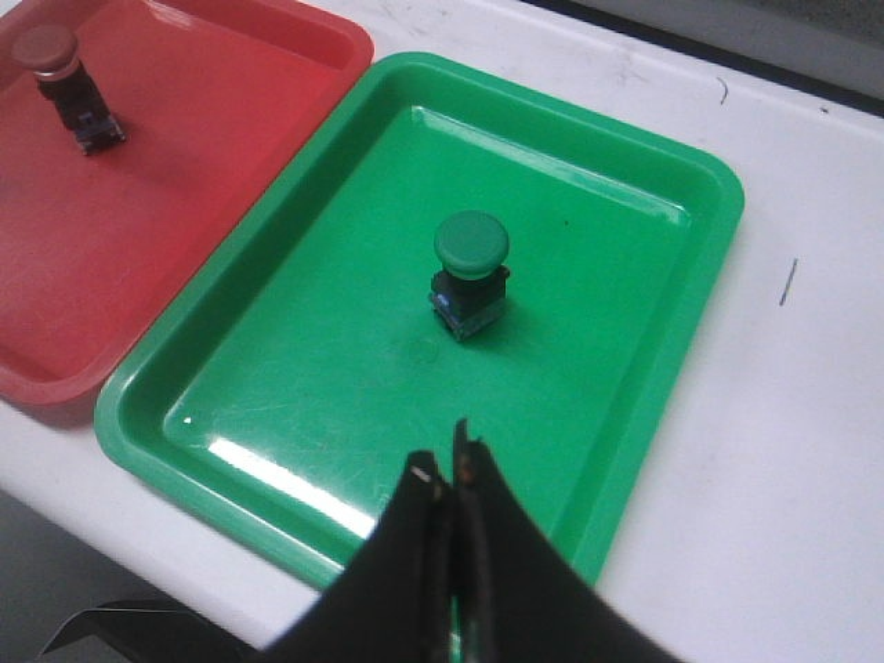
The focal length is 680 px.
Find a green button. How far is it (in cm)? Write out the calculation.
Position in the image: (471, 238)
Opposite edges: (435, 245), (508, 245)
Apparent size = 508 − 435 = 73 px
Real size ≈ 3.6 cm
Distance = focal length × real size ÷ apparent size = 680 × 3.6 ÷ 73 = 33.5 cm
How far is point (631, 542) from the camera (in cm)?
33.9
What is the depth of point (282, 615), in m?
0.32
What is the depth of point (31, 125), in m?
0.47
